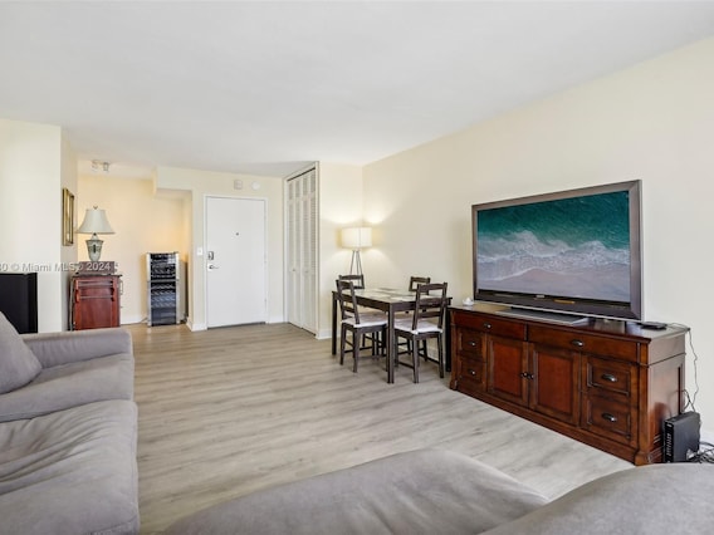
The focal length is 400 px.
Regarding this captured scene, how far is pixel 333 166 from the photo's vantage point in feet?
18.0

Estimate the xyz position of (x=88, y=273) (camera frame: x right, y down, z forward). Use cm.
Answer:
(-302, 6, 447)

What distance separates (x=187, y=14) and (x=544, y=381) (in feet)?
10.1

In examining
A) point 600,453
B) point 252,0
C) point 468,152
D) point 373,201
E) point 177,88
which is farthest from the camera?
point 373,201

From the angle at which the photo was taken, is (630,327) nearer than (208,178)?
Yes

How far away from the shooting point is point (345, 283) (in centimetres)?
419

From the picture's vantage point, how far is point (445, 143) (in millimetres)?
4196

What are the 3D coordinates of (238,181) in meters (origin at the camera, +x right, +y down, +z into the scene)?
(-1.87, -1.35, 6.26)

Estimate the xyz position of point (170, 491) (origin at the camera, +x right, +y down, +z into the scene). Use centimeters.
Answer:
(-92, 110, 195)

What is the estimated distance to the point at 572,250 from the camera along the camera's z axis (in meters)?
2.71

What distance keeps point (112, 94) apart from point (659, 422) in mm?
4328

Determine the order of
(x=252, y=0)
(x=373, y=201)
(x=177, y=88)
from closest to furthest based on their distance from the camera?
(x=252, y=0)
(x=177, y=88)
(x=373, y=201)

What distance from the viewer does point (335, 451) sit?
2369mm

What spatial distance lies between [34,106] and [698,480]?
460 cm

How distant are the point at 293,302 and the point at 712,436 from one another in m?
5.14

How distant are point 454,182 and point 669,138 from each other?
184 cm

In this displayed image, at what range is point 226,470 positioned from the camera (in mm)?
2151

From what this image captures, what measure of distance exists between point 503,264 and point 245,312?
448cm

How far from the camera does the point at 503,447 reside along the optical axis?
2432mm

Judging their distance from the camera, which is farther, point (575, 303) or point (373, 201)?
point (373, 201)

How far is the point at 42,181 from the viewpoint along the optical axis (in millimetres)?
3831

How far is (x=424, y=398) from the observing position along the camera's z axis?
3246mm

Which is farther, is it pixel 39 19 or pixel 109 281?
pixel 109 281
